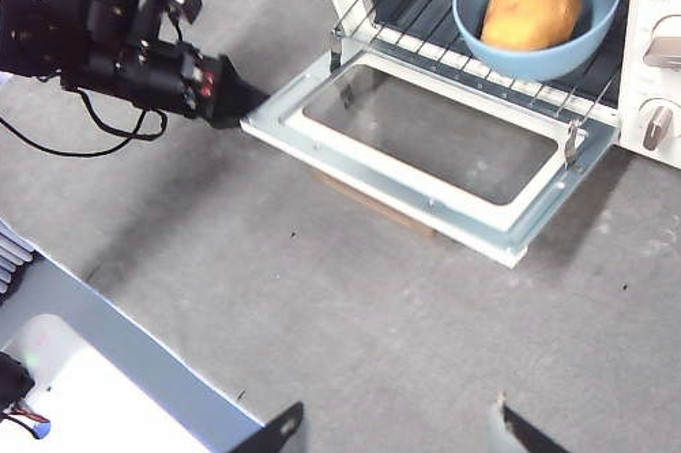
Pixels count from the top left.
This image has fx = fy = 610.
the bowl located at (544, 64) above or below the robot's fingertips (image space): Above.
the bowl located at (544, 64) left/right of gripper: Right.
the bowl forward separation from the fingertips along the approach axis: 0.35 metres.
